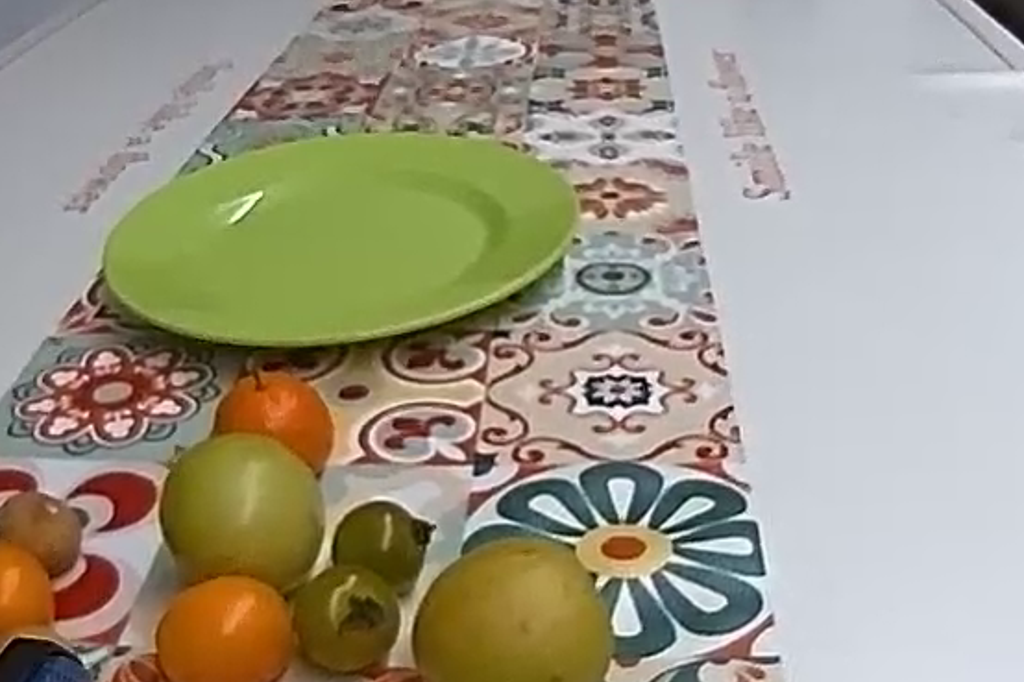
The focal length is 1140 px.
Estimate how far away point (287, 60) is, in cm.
83.7
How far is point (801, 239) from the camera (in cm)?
53.8
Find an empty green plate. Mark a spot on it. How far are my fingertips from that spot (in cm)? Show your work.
Where the fingertips would meet: at (577, 623), depth ~ 12.9 cm
Empty green plate: at (341, 239), depth ~ 53.4 cm
Forward = object depth - fingertip depth = 53.4 - 12.9 = 40.5 cm
Right of the fingertips ~ -10.9 cm
Down from the fingertips ~ -6.9 cm
Total distance = sqrt(forward**2 + right**2 + down**2) = sqrt(40.5**2 + (-10.9)**2 + (-6.9)**2) = 42.5 cm
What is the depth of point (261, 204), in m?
0.57
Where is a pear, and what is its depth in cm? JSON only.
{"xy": [511, 631], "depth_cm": 26.2}
